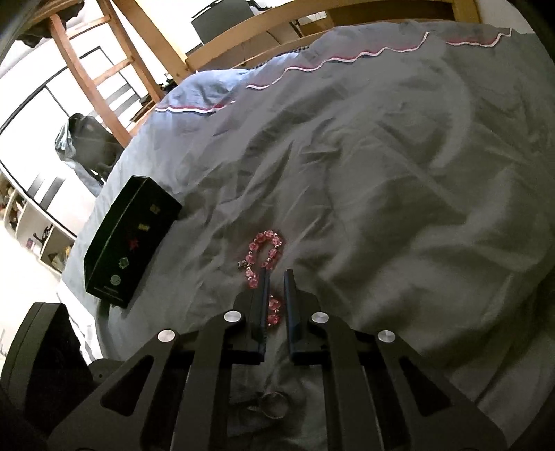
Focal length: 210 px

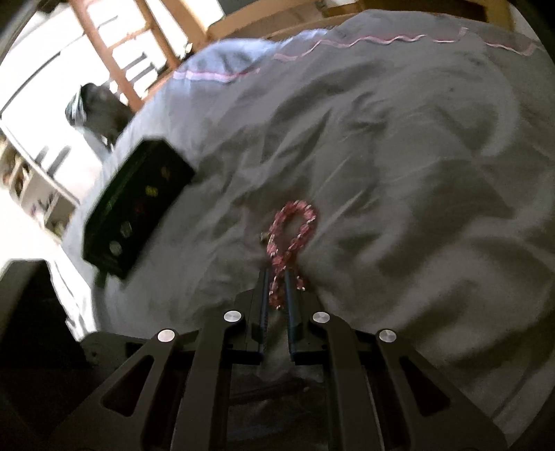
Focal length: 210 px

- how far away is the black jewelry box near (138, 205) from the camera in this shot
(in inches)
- 8.2 inches
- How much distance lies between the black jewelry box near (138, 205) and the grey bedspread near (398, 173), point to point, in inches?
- 9.8 inches
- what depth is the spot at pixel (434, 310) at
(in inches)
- 2.9 inches
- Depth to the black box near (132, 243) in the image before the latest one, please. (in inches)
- 8.9 inches
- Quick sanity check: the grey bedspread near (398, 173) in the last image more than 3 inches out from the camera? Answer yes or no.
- yes
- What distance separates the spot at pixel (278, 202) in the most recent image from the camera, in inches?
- 5.9 inches
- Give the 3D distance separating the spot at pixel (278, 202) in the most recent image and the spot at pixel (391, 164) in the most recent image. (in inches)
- 3.1 inches
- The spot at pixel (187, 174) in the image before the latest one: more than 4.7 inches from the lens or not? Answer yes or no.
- yes
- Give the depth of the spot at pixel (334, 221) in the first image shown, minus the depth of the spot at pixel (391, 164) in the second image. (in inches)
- 0.9 inches
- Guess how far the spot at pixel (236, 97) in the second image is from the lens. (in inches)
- 11.5 inches
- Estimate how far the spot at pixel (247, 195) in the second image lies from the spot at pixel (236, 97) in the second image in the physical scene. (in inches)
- 8.9 inches
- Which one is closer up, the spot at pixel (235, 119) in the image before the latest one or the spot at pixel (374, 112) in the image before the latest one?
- the spot at pixel (374, 112) in the image before the latest one
